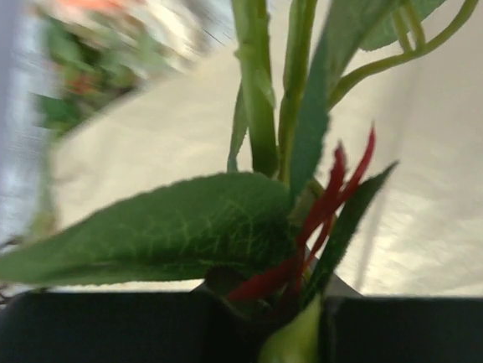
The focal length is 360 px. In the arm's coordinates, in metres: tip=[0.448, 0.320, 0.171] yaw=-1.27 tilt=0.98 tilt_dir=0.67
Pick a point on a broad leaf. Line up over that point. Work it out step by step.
Broad leaf: at (155, 231)
Going straight down, the gripper lands at: (373, 209)
Gap right in the picture ≈ 0.012 m, ignoring height (the point only appears left of the landing spot because of the viewpoint)
Gap up in the picture ≈ 0.008 m, ignoring height (the point only appears below the landing spot because of the viewpoint)
Picture right, in the arm's axes = (cos(yaw), sin(yaw)) = (cos(-1.27), sin(-1.27)) = (0.296, -0.955)
Picture up, in the arm's axes = (-sin(yaw), cos(yaw)) = (0.955, 0.296)
Move = gap right · picture right + gap up · picture up = 0.012 · (0.296, -0.955) + 0.008 · (0.955, 0.296) = (0.011, -0.009) m
New position = tip + move = (0.448, 0.320) + (0.011, -0.009) = (0.459, 0.311) m
Distance to move = √(0.011² + (-0.009)²) = 0.014 m
Lined up to begin with (within 0.02 m)? 0.014 < 0.02, so yes
